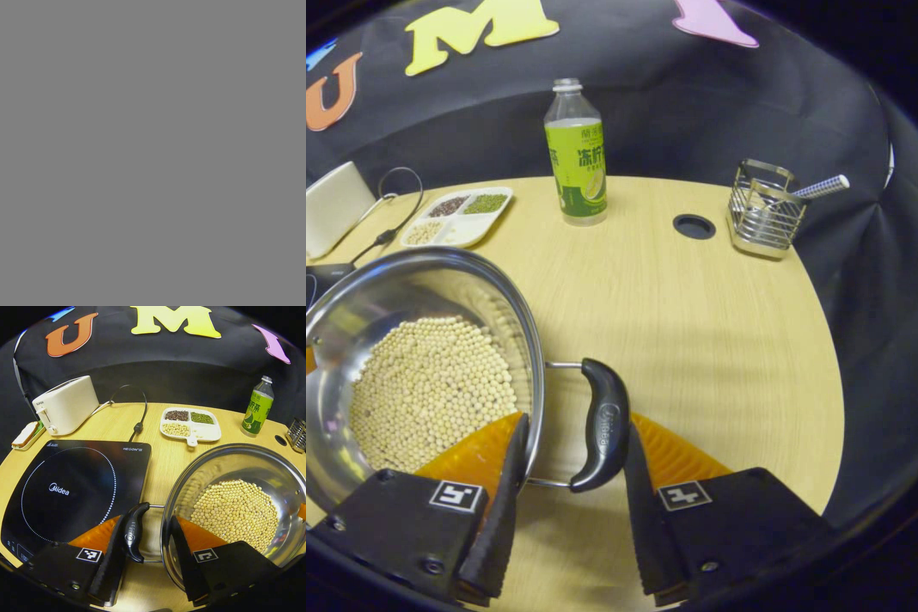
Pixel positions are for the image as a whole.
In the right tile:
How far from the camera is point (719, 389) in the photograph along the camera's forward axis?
20.5 cm

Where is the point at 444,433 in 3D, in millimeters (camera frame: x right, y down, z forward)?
(-127, 116, 165)

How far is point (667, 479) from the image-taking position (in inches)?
3.17

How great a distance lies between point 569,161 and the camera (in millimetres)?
263

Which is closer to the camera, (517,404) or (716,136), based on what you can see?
(517,404)

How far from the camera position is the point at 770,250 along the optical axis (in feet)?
0.951

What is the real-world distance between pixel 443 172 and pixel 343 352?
0.557 meters

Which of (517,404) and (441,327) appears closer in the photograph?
(517,404)

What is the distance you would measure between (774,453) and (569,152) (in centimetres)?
37.8

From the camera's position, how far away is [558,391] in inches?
8.09

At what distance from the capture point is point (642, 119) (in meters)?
0.419

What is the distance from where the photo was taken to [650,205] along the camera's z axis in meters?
0.379

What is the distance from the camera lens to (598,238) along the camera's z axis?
0.329 m

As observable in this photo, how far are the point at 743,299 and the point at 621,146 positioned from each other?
429 mm

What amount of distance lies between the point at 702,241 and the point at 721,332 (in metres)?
0.146

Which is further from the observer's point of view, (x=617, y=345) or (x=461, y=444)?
(x=617, y=345)

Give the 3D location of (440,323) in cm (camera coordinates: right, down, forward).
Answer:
(-16.0, 1.9, 22.2)
